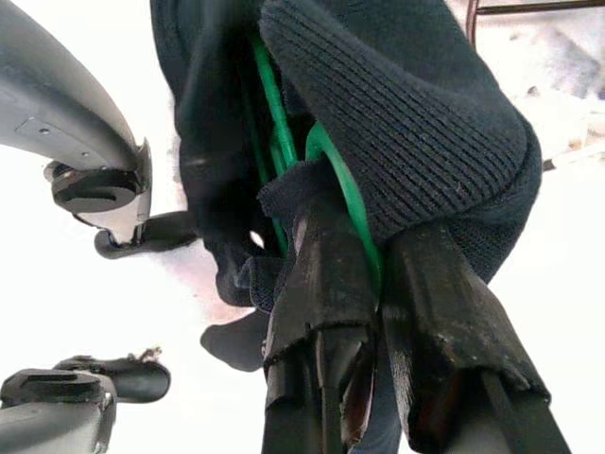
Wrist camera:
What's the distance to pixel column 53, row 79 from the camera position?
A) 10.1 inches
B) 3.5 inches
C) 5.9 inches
A) 10.1 inches
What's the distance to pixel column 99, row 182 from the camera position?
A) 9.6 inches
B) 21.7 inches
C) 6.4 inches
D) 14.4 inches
D) 14.4 inches
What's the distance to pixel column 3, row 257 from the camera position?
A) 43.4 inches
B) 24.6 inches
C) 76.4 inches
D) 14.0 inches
B) 24.6 inches
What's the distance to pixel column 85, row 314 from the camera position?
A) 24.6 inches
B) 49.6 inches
A) 24.6 inches
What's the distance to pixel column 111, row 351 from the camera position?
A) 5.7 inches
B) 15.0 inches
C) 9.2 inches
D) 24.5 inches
D) 24.5 inches
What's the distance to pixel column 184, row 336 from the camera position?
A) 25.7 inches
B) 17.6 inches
A) 25.7 inches
